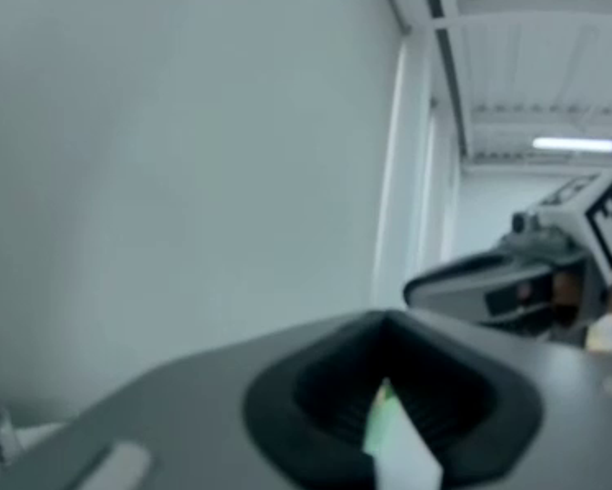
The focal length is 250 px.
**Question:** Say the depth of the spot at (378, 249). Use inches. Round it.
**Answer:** About 49in.

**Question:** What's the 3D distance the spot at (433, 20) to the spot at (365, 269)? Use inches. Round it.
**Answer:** About 68in.

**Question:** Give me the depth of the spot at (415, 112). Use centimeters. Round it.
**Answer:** About 114cm.

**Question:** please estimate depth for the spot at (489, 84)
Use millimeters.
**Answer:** About 1687mm.

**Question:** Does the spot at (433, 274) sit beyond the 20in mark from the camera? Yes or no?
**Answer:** No.

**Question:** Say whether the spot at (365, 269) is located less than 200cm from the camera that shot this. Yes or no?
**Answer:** Yes.

